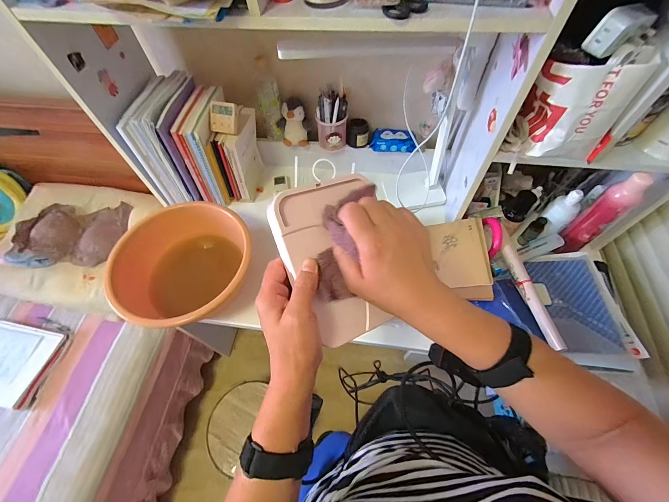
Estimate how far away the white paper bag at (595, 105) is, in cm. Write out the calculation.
Endpoints: (525, 154), (653, 48)
True span ~ 27.7 cm
Apparent span = sqrt((653 - 525)**2 + (154 - 48)**2) = 166 px
Focal length ~ 300 px
Depth = focal length * true span / apparent span = 300 * 27.7 / 166 = 50.1 cm
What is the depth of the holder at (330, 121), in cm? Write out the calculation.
Endpoints: (332, 86), (330, 151)
True span ~ 18.0 cm
Apparent span = sqrt((332 - 330)**2 + (151 - 86)**2) = 65 px
Depth = focal length * true span / apparent span = 300 * 18.0 / 65 = 83.1 cm
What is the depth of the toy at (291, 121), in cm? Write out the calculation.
Endpoints: (290, 96), (295, 146)
True span ~ 14.0 cm
Apparent span = sqrt((295 - 290)**2 + (146 - 96)**2) = 50 px
Depth = focal length * true span / apparent span = 300 * 14.0 / 50 = 84.0 cm
